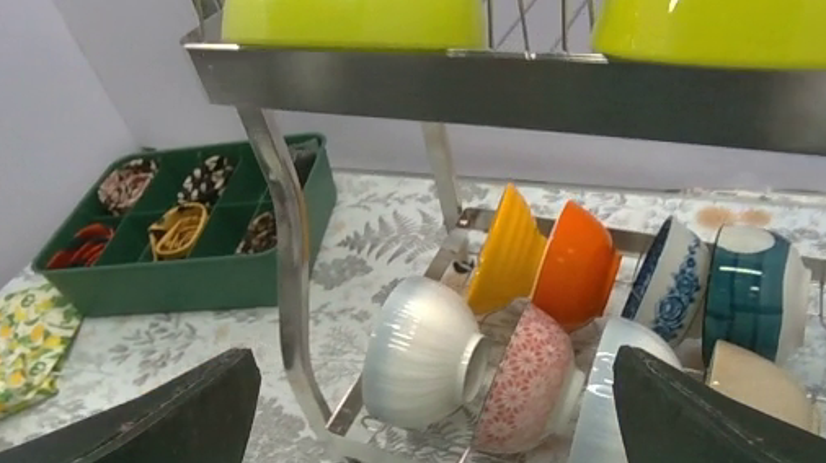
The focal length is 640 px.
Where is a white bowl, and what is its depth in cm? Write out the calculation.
Pixel: (426, 351)
Endpoints: (399, 426), (454, 291)
Apparent size = √((454 - 399)² + (426 - 291)²) = 146 px
Physical size ≈ 10.7 cm
Depth = focal length × physical size / apparent size = 640 × 10.7 / 146 = 46.9 cm
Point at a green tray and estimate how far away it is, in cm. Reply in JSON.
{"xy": [129, 282], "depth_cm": 69.1}
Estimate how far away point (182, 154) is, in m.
0.840
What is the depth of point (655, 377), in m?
0.123
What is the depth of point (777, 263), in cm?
43.5
